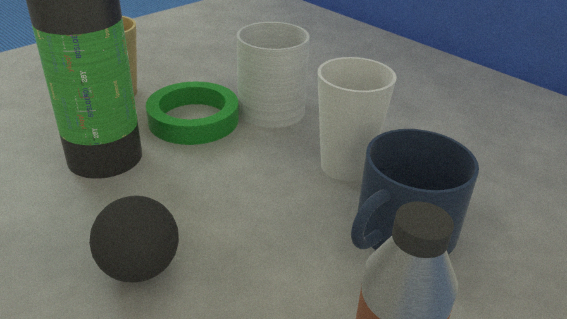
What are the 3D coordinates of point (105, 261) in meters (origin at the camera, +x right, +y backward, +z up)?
(-0.129, -0.384, -0.074)

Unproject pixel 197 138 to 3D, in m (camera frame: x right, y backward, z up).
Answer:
(-0.093, -0.577, 0.022)

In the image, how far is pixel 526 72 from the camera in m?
0.76

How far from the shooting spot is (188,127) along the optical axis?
1.862 ft

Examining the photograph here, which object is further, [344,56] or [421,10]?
[421,10]

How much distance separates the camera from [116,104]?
49.3 cm

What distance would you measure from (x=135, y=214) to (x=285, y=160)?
21.1 cm

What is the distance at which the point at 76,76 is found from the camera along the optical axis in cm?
46.2

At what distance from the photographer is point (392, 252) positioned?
28.5 centimetres

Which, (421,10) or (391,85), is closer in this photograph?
(391,85)

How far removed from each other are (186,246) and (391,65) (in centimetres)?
44.4

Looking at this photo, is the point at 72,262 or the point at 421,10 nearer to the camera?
the point at 72,262

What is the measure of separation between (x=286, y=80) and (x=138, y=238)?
271 mm

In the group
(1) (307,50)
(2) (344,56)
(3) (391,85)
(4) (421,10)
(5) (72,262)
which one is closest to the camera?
(5) (72,262)

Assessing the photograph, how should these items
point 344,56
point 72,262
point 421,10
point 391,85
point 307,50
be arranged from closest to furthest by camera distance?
point 72,262 < point 391,85 < point 307,50 < point 344,56 < point 421,10

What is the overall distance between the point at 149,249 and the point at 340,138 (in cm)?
21.1

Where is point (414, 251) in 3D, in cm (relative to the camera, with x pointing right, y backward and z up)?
(6.7, -27.2, -4.7)

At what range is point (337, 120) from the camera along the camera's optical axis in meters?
0.49

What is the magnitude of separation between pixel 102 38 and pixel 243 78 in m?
0.18

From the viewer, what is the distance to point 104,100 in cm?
48.4

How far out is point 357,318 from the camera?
0.32 metres

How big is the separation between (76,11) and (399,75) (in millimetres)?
452

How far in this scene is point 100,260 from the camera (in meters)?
0.39
